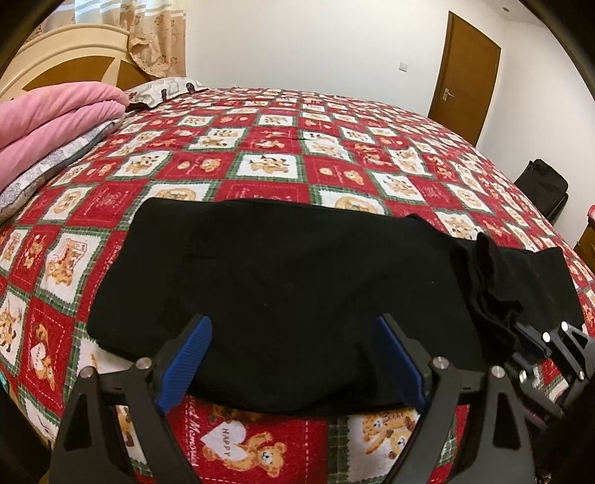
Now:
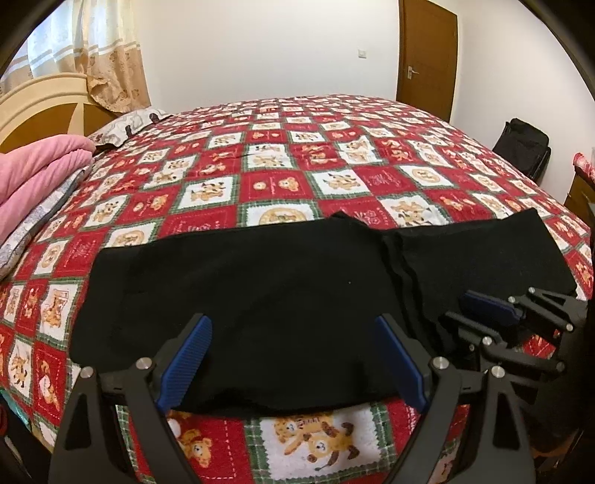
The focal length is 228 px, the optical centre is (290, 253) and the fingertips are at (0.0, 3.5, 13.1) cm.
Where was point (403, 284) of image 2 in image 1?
[472, 288]
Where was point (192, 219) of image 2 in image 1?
[257, 189]
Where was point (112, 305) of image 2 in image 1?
[164, 270]
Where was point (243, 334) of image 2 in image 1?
[342, 322]
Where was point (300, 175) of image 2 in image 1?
[362, 171]
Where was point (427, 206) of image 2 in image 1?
[474, 226]
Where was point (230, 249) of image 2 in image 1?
[324, 227]
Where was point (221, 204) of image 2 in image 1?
[288, 180]
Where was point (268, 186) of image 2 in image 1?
[335, 174]
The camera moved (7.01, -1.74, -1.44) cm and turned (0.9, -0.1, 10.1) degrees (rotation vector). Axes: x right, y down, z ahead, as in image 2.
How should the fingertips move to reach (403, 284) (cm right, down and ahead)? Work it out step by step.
Same point in image 1: (472, 288)
Lens distortion: too large to triangulate
Depth by eye ≈ 16.3 cm
Right of the camera ≈ 8.9 cm
Down from the camera ≈ 2.4 cm
Offset = (right, down, depth) - fingertips = (8.9, 2.4, 16.3) - (0.0, 3.5, 13.1) = (8.9, -1.1, 3.2) cm
Is that point where the fingertips would close? no
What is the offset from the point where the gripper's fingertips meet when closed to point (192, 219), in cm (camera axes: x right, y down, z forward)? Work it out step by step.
Same point in image 1: (257, 189)
Lens distortion: too large to triangulate
Depth by eye ≈ 24.9 cm
Right of the camera ≈ -11.7 cm
Down from the camera ≈ -4.0 cm
Offset = (right, down, depth) - fingertips = (-11.7, -4.0, 24.9) - (0.0, 3.5, 13.1) = (-11.7, -7.5, 11.8) cm
Is that point where the fingertips would close? no
